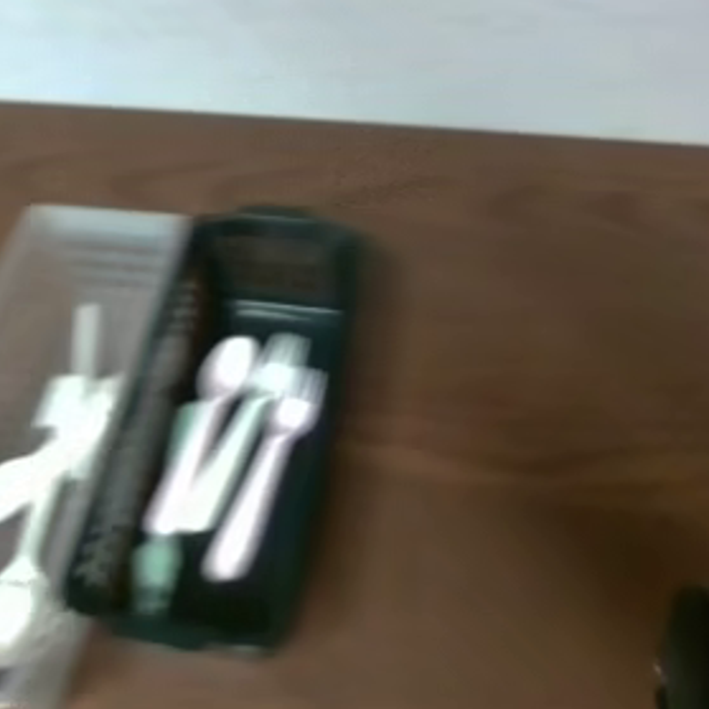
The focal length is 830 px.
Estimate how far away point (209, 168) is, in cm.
75.5
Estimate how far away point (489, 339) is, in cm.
61.1
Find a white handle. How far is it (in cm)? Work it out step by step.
Location: (232, 552)
Edge pixels: (217, 580), (289, 437)
Size in the image = √((289 − 217)² + (580 − 437)²) = 160 px
Actual size ≈ 10.7 cm
Depth = focal length × actual size / size in the image = 830 × 10.7 / 160 = 55.5 cm
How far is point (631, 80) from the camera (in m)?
0.67
